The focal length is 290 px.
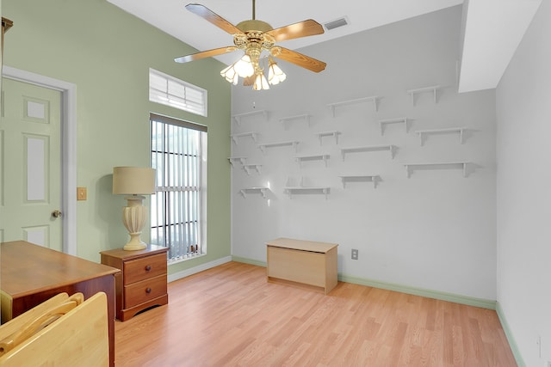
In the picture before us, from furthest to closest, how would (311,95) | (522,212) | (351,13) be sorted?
(311,95), (351,13), (522,212)

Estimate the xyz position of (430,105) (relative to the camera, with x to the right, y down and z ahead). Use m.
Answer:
(1.71, -0.86, 3.19)

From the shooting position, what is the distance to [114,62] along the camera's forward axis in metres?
3.12

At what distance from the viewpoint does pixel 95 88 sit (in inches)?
116

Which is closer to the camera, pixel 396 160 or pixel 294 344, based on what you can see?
pixel 294 344

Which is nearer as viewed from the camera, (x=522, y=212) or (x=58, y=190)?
(x=522, y=212)

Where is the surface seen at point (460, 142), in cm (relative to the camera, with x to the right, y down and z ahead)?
(193, -43, 304)

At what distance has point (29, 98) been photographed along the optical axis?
2527mm

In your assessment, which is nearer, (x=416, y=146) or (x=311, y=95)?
(x=416, y=146)

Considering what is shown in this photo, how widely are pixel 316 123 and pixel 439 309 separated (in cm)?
256

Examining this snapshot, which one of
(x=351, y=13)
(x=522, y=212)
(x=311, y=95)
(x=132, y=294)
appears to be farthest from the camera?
(x=311, y=95)

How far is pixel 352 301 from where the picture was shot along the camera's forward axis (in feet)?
10.2

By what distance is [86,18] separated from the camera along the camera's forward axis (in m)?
2.86

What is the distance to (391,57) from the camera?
11.3 feet

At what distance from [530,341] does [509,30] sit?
198cm

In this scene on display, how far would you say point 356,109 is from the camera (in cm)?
362

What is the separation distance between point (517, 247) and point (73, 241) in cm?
374

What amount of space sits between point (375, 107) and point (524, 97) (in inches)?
64.6

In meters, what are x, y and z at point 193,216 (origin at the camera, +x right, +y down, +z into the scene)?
(-1.18, 0.47, 4.16)

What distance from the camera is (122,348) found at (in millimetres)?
2213

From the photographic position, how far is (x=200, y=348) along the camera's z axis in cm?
223

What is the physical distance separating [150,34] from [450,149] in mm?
3656

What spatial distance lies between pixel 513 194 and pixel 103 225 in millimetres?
3731
